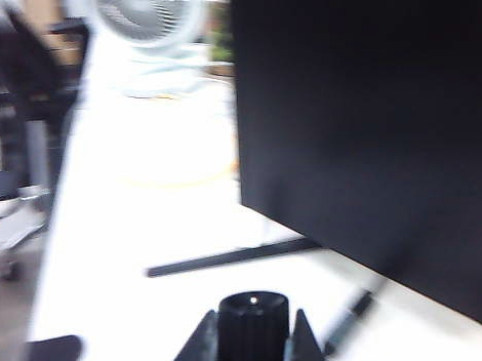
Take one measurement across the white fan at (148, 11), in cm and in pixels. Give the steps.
Physical size: about 21.2 cm
Edge pixels: (91, 12), (205, 11)
Apparent size = sqrt((205 - 91)^2 + (12 - 11)^2) = 114 px
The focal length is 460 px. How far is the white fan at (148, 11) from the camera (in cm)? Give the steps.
Depth = focal length * physical size / apparent size = 460 * 21.2 / 114 = 85.5 cm
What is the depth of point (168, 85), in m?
0.922
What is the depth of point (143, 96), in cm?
92.4
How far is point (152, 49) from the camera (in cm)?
94.3
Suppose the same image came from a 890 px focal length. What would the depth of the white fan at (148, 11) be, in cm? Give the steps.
Depth = focal length * physical size / apparent size = 890 * 21.2 / 114 = 165.5 cm
